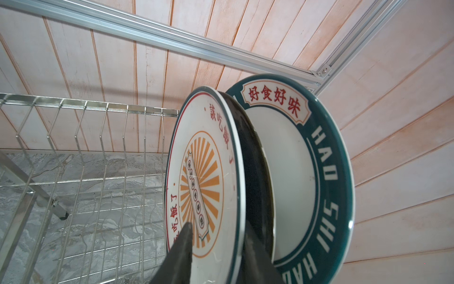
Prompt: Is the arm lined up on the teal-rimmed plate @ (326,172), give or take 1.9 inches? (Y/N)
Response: N

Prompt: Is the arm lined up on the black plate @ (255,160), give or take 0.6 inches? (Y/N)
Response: N

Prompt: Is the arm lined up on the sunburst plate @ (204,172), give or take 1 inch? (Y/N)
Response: Y

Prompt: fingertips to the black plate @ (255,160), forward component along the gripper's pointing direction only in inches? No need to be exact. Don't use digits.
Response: One inch

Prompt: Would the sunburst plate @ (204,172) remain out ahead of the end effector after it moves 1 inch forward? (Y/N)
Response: Y

